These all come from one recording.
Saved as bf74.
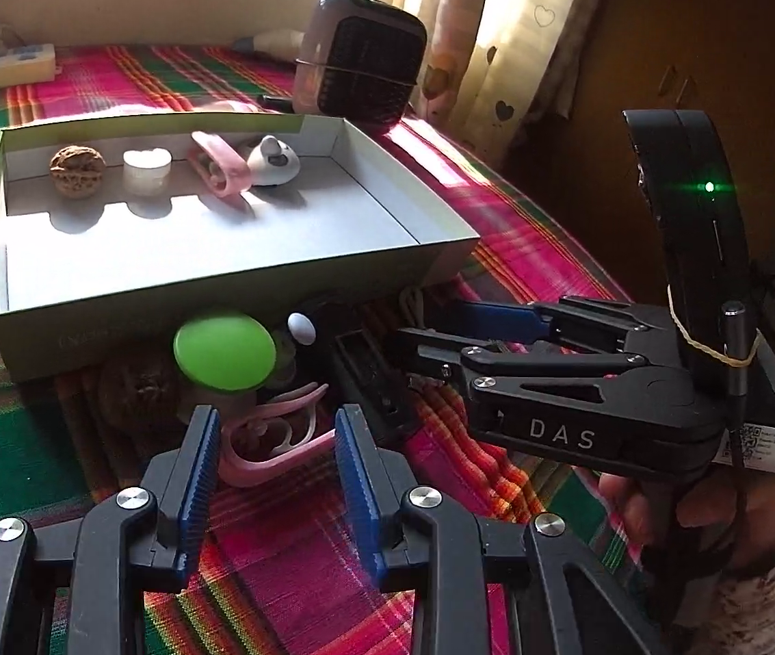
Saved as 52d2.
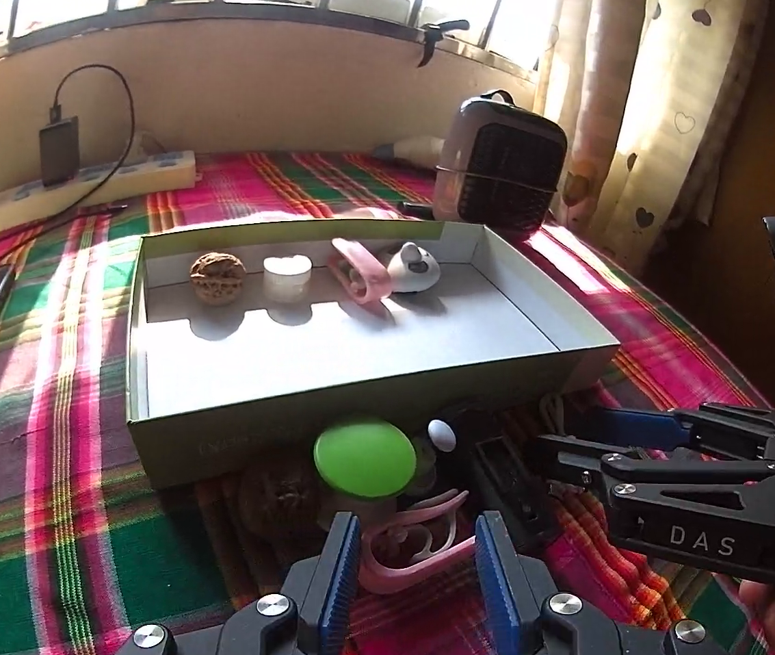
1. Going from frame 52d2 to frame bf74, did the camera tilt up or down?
Down
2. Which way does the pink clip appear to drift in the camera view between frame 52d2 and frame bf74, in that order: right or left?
Left
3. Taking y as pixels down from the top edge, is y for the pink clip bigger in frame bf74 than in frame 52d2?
No
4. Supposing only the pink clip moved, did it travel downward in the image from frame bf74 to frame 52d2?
Yes
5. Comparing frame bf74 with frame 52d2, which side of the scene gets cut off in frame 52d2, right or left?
Right
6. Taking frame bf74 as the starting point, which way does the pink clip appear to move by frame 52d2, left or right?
Right
